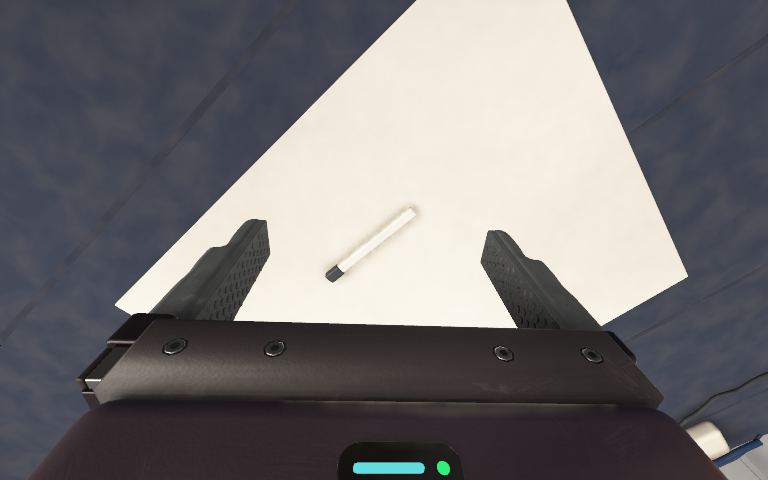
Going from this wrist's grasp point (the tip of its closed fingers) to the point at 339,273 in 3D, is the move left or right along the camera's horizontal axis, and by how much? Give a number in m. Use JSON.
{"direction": "left", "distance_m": 0.054}

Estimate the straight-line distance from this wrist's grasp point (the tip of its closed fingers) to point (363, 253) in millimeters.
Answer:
235

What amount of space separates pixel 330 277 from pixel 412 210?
13.7cm

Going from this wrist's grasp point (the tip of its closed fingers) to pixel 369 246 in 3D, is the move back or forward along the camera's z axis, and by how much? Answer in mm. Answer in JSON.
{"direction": "forward", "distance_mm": 229}

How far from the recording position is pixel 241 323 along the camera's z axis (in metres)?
0.074

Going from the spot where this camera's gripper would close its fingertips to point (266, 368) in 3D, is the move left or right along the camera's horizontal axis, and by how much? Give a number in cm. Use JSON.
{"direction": "left", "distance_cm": 2.1}

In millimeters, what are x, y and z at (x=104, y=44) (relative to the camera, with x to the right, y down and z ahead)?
(-257, -180, 290)

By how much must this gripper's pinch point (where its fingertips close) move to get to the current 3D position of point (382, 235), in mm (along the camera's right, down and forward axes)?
(1, -6, 223)

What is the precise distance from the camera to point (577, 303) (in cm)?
11.0

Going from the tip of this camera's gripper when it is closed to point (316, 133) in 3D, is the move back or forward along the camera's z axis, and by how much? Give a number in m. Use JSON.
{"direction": "forward", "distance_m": 0.173}

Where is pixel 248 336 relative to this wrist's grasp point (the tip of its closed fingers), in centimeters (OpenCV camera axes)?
(-2.7, 2.1, -9.3)

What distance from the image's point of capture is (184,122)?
32.5 centimetres

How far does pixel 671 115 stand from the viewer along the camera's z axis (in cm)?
35.7

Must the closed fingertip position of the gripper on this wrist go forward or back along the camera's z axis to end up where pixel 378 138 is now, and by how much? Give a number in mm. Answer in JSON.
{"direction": "forward", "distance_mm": 179}

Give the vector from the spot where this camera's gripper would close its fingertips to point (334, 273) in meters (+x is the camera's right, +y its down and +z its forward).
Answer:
(-0.061, 0.042, 0.243)

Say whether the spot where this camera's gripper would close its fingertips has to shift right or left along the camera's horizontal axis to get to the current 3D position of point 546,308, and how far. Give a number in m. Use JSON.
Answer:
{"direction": "right", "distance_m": 0.058}

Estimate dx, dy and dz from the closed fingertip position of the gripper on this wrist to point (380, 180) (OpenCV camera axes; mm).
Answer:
(-1, -70, 201)

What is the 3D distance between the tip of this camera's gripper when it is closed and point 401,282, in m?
0.277
